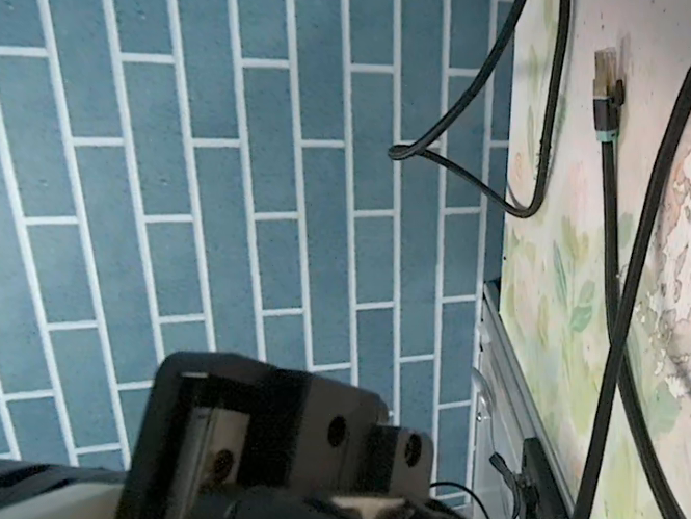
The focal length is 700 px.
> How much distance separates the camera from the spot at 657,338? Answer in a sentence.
The distance between the camera and the spot at 657,338 comes out to 0.303 meters.
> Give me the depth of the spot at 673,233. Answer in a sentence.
From the viewpoint of this photo, the spot at 673,233 is 0.280 meters away.
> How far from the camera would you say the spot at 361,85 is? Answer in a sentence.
The camera is separated from the spot at 361,85 by 0.634 meters.
